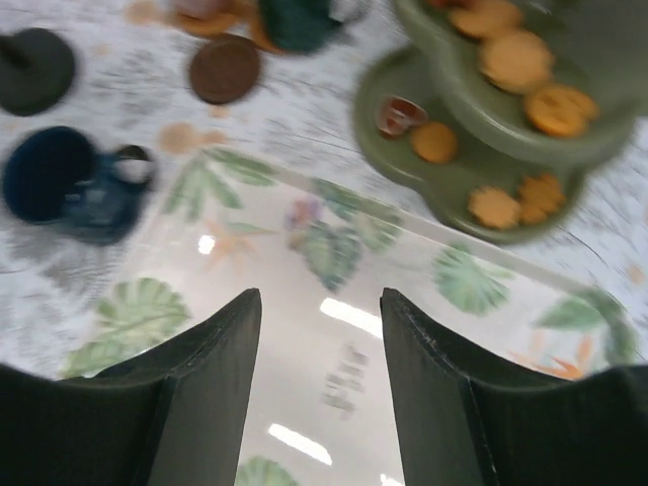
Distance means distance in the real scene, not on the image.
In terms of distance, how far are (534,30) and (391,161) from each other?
0.162 metres

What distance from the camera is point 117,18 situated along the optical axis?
1.544 feet

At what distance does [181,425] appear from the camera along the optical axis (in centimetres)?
6.8

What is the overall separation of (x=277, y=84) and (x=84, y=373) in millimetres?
347

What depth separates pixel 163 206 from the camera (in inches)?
15.49

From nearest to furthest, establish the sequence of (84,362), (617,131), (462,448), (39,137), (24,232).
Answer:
(462,448) → (617,131) → (39,137) → (84,362) → (24,232)

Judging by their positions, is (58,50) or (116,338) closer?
(116,338)

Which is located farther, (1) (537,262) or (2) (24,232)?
(2) (24,232)

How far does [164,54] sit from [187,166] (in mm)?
150

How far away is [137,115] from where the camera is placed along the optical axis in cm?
43.4

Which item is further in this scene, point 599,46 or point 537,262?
point 537,262

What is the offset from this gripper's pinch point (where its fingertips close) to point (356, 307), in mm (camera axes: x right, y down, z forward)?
(31, 35, 212)

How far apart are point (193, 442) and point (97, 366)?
0.348 metres

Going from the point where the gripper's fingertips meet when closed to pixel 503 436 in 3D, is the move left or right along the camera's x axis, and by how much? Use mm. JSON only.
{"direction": "right", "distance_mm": 26}

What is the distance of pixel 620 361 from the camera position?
1.102ft

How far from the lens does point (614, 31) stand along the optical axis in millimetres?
265

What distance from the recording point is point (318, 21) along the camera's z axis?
408 millimetres

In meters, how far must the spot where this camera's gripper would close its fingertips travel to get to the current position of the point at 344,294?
0.218

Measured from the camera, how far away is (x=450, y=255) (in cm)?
37.0

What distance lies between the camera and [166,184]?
1.346 feet

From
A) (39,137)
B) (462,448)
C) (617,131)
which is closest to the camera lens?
(462,448)

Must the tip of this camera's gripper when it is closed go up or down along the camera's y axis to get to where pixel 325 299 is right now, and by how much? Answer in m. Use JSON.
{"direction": "down", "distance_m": 0.028}

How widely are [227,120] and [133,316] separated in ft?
0.725

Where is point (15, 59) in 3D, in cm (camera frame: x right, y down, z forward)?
(-33.4, -20.4, 42.6)

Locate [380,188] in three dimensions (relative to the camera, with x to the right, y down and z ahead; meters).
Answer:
(0.056, -0.059, 0.398)

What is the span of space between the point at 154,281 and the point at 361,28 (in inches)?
13.98

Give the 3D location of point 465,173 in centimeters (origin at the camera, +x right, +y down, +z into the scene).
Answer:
(13.9, -7.3, 39.1)
